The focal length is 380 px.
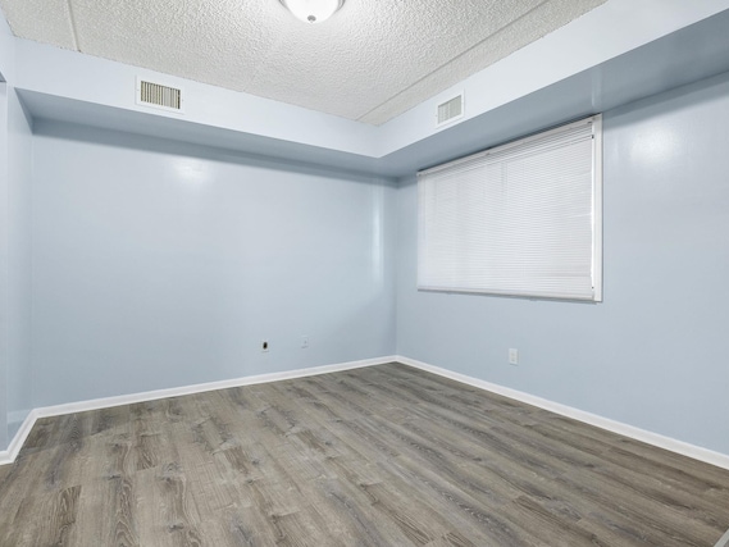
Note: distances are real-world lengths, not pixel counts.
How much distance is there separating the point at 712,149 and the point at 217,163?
390 cm

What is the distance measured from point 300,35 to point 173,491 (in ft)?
9.17

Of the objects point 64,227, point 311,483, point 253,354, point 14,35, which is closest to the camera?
point 311,483

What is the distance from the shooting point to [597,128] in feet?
9.49

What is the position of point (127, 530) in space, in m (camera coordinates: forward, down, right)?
(1.71, 1.15, -1.06)

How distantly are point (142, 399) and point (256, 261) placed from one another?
162cm

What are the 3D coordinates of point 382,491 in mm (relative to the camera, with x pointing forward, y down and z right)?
(2027, 1158, 96)

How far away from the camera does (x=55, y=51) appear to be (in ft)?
8.69

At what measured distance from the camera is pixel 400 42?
2561mm

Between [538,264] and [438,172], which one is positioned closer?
[538,264]

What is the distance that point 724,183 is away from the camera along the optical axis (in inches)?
89.8

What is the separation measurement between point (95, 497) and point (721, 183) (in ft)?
12.9

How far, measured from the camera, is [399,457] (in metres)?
2.40

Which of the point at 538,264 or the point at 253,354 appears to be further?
the point at 253,354

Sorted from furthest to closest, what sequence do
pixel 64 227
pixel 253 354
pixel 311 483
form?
pixel 253 354, pixel 64 227, pixel 311 483

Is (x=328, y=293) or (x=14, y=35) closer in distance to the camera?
(x=14, y=35)

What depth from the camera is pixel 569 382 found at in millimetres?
3070

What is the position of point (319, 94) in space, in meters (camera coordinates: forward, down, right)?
(3.32, -1.56, -0.39)

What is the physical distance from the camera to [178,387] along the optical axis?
3.61m

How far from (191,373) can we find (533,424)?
3057 millimetres

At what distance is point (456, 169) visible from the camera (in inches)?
163

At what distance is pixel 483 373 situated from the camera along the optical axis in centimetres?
380

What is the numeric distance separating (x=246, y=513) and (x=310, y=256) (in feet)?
9.33
